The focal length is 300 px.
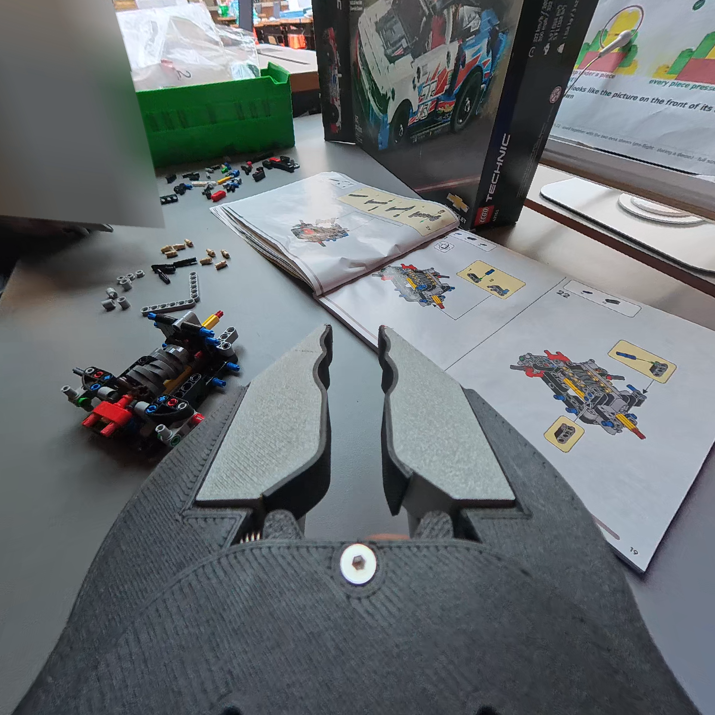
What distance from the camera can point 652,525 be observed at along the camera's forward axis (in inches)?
5.77

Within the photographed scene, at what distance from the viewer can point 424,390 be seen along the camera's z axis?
0.309ft

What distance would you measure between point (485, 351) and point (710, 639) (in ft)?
0.537

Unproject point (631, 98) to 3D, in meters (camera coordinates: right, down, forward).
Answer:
(0.242, -0.228, 0.266)

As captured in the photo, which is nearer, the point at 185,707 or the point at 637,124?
the point at 185,707

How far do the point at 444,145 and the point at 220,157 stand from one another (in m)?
0.432

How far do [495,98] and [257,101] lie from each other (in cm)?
43.8

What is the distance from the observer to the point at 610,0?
274mm

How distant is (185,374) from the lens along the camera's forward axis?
0.220 meters

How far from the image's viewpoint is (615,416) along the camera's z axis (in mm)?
185

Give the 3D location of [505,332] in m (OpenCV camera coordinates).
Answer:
(0.115, -0.019, 0.235)

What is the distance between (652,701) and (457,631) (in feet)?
0.083

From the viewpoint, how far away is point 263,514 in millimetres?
63

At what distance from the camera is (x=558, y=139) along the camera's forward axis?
0.295 metres

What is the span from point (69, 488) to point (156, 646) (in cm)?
19.8

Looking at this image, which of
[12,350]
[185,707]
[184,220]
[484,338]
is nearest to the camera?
[185,707]

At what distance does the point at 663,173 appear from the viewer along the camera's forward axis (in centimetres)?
24.2

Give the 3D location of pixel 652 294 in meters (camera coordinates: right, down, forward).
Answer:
(0.257, -0.055, 0.262)

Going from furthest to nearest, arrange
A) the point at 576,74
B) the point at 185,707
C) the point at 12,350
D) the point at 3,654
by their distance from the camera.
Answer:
the point at 576,74
the point at 12,350
the point at 3,654
the point at 185,707

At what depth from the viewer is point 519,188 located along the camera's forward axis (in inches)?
12.50

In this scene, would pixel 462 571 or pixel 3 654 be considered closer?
pixel 462 571

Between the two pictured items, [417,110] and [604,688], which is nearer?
[604,688]

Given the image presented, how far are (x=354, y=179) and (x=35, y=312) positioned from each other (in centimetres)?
41.3
